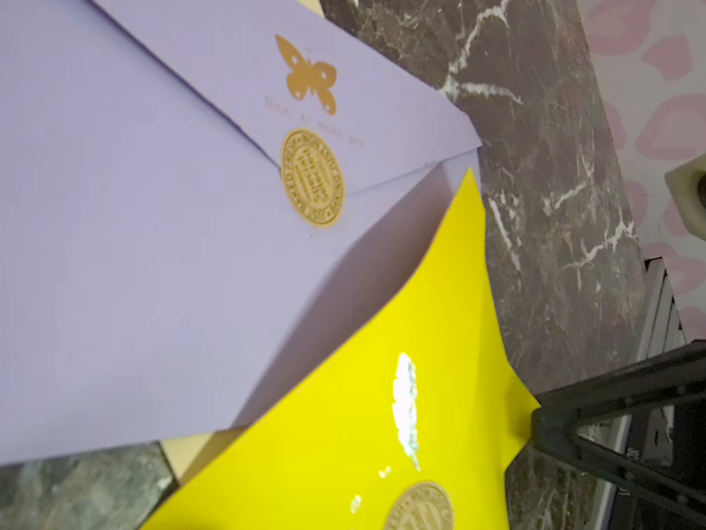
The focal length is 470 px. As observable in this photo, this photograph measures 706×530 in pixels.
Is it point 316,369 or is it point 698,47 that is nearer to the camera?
point 316,369

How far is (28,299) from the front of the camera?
68mm

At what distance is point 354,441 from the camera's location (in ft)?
0.39

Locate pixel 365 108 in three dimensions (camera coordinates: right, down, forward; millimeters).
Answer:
(2, -45, 162)

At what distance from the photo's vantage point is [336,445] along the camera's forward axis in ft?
0.37

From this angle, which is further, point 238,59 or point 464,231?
point 464,231

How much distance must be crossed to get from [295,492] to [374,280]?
6.5cm

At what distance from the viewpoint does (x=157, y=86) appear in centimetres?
9.7

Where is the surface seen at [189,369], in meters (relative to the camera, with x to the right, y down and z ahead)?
(-0.033, 0.020, 0.090)

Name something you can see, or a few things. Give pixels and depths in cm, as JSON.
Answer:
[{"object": "yellow envelope", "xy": [304, 522], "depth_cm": 10.3}, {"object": "lilac envelope", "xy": [8, 230], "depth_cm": 6.8}]

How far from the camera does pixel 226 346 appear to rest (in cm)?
9.9

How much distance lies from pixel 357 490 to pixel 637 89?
549 mm

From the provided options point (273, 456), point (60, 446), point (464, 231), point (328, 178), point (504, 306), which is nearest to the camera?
point (60, 446)

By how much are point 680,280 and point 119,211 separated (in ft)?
2.06

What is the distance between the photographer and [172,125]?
98mm

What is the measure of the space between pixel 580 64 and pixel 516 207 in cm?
19.8

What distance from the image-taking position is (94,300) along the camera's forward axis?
0.253ft

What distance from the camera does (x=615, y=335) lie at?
14.40 inches
